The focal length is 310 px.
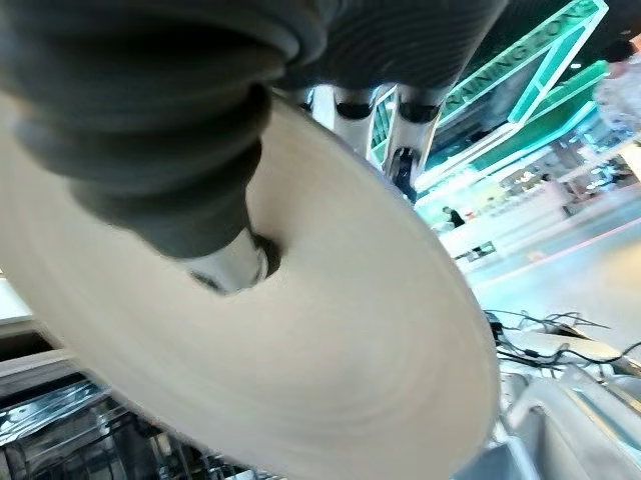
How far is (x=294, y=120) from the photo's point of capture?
0.08 metres

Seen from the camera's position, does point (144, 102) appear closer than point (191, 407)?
Yes

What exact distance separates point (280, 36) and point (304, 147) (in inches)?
1.17

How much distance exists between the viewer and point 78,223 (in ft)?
0.44

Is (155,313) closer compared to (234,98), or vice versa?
(234,98)

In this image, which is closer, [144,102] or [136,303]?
[144,102]

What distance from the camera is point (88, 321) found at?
153 mm

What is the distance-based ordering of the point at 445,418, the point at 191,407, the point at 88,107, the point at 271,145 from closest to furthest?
the point at 88,107 → the point at 271,145 → the point at 445,418 → the point at 191,407

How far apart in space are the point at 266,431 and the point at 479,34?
18.8 cm

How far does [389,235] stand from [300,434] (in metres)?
0.12

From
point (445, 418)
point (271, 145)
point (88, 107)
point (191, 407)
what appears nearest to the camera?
point (88, 107)

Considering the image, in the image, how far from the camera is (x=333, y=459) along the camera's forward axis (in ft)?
0.50

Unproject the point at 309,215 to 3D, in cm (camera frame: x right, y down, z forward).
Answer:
(0.1, -1.2, 10.0)

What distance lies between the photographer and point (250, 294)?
142mm

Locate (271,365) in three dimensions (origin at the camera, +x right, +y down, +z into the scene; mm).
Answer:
(-17, 55, 154)

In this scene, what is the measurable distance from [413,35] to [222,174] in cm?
5.3

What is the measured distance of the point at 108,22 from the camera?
3.9 cm

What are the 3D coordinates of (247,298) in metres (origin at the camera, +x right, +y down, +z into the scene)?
(-0.027, 0.020, 0.143)

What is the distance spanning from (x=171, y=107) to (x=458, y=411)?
126 mm

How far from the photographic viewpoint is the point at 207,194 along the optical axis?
2.40 inches

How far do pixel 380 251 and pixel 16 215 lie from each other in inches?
5.70

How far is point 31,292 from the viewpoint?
14.0cm

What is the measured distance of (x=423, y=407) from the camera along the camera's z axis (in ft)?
0.40
